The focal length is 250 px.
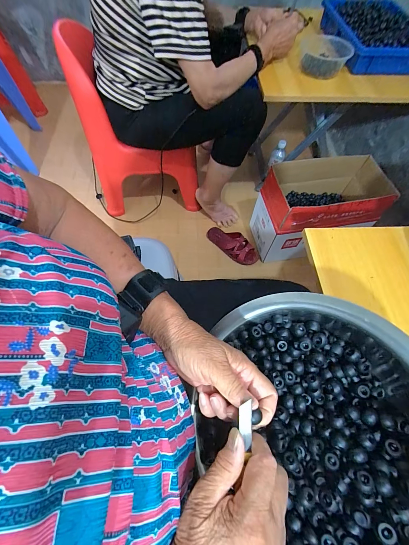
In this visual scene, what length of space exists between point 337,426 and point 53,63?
1935mm

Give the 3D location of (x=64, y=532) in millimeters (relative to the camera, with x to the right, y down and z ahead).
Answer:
(-74, 139, 130)

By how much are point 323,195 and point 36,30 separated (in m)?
1.574

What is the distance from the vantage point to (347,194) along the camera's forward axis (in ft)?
3.345

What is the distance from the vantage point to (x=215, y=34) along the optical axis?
83.9 cm

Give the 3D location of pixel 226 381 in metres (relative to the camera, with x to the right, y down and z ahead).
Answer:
(0.021, 0.106, 0.240)

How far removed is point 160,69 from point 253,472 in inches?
33.23

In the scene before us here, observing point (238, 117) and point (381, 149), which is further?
point (381, 149)

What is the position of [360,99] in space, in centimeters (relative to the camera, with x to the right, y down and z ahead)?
(45.1, -49.9, 70.9)

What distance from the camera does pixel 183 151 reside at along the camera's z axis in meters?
0.849

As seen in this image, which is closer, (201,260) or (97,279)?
(97,279)

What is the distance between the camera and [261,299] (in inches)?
13.54

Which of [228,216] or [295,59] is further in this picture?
[228,216]

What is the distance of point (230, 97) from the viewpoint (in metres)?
0.673

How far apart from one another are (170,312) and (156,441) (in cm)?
12.0

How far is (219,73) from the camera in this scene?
0.631m

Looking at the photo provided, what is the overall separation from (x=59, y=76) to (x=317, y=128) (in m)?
1.434

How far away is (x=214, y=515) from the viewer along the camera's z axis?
7.57 inches

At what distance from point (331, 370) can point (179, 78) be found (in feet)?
2.630

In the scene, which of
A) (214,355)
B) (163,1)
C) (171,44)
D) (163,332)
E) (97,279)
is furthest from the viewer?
(171,44)

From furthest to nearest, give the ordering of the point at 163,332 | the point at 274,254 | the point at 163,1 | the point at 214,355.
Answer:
the point at 274,254 > the point at 163,1 > the point at 163,332 > the point at 214,355

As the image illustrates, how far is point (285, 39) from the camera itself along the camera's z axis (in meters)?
0.693

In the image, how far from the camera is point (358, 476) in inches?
9.72
